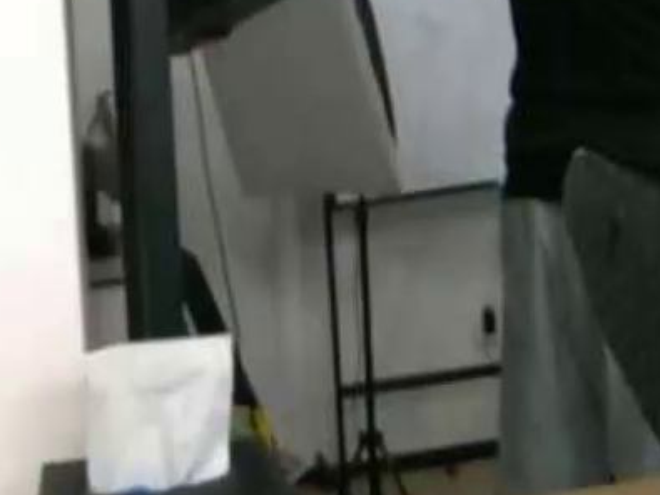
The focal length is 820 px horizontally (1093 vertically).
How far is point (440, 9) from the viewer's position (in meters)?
2.846

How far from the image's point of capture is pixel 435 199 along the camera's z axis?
3076 millimetres

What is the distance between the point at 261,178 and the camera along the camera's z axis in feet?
6.898

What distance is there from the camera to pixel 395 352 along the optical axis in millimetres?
3107

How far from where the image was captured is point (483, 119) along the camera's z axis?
2915 mm

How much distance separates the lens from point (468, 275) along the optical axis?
3.152m

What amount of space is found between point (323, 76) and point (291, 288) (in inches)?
51.43

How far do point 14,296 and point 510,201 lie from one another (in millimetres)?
1018

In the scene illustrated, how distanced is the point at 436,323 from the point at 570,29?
6.014 ft

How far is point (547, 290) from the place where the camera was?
4.805 ft

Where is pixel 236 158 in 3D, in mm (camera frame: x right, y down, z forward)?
(-250, -177, 2120)

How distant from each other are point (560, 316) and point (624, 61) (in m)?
0.339

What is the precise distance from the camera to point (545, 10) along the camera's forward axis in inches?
55.27

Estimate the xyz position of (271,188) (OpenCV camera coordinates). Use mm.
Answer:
(-156, -116, 2093)

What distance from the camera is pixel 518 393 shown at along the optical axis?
5.126 feet

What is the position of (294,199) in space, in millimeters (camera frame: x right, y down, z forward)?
(-140, -136, 3054)

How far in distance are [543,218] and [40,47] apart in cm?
96.6
